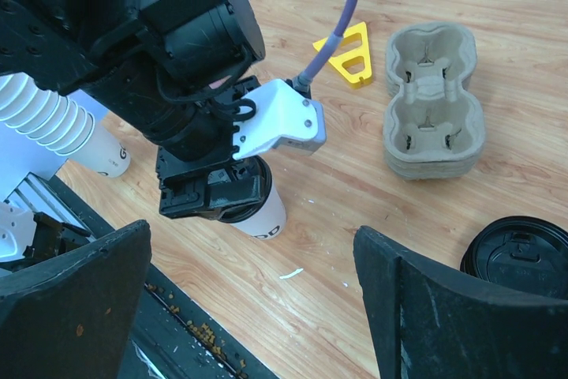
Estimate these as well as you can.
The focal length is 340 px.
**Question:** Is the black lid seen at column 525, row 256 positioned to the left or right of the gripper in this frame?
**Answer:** right

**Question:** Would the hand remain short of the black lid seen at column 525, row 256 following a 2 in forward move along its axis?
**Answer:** yes

